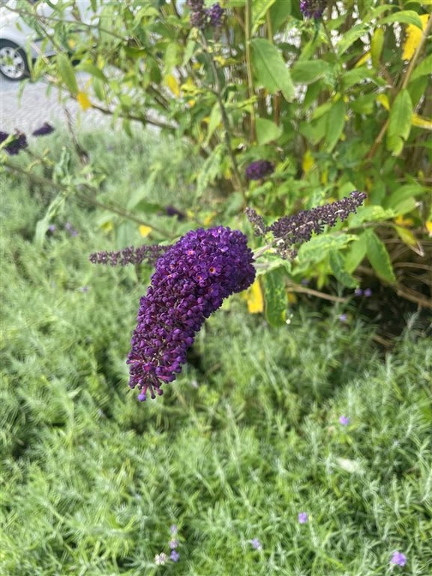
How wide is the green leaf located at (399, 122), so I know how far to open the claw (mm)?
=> about 31 mm
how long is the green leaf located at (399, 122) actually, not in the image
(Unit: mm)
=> about 93 mm
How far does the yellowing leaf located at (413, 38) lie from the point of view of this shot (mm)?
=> about 855 mm
